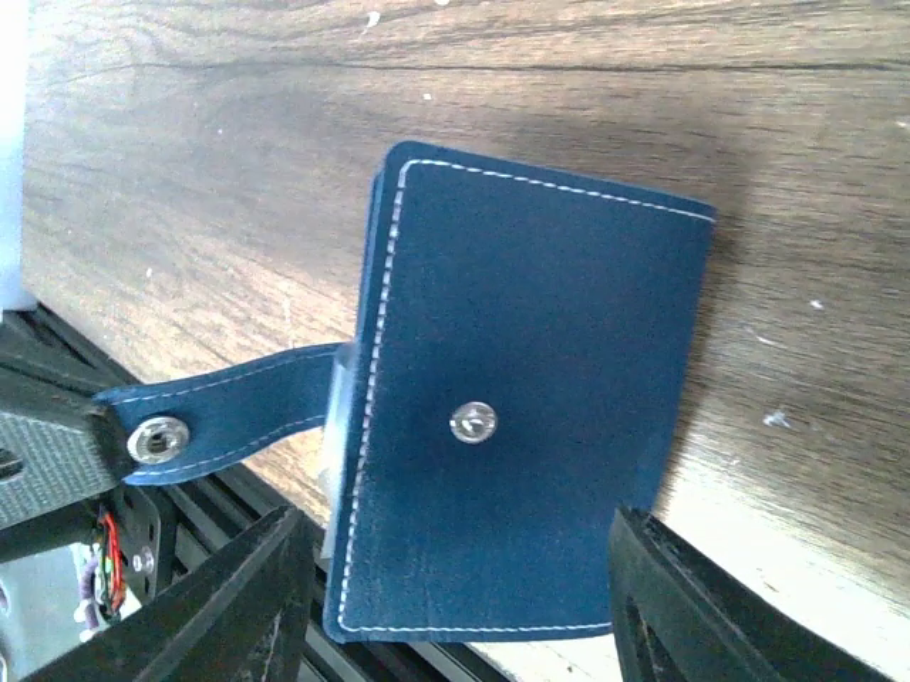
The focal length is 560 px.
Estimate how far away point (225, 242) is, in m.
0.268
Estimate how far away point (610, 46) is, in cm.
14.2
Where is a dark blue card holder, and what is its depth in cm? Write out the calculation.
Pixel: (529, 294)
Opposite edges: (340, 640), (439, 148)
Size in the image = sqrt((439 - 340)^2 + (640 - 148)^2) = 502 px
Physical size: about 9.6 cm
Distance = focal length * physical size / size in the image = 560 * 9.6 / 502 = 10.7 cm
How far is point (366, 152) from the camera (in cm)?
20.2
